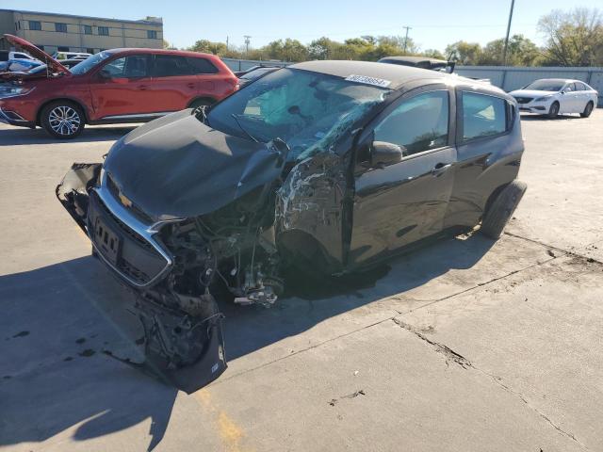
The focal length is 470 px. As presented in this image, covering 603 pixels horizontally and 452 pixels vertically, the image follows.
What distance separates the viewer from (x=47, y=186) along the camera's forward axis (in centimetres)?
627

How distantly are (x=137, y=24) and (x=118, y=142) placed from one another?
67.8m

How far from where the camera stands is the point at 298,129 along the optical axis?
3.67 meters

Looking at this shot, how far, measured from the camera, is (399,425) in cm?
260

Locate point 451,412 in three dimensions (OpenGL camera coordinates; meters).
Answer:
(0.86, -1.07, -2.72)

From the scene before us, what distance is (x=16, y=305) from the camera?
347 cm

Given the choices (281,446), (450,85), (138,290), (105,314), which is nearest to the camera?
(281,446)

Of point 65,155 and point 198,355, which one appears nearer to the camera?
point 198,355

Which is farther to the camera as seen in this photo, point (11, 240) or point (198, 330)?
point (11, 240)

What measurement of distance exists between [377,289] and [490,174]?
1838 mm

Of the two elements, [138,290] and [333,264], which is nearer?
[138,290]

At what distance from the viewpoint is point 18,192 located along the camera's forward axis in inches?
235

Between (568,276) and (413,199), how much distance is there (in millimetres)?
1883

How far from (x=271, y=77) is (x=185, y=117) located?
3.22 feet

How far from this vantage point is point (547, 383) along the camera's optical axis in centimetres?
303

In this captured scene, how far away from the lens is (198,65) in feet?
35.3

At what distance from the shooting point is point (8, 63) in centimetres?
1894

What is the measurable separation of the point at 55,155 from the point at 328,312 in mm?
6495

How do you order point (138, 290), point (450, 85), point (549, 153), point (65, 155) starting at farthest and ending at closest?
point (549, 153) → point (65, 155) → point (450, 85) → point (138, 290)

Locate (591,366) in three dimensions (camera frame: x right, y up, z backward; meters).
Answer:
(1.97, -0.96, -3.22)

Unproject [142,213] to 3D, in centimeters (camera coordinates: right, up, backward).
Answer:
(-99, 8, -297)

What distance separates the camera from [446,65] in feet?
25.8

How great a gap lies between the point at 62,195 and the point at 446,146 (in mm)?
3272
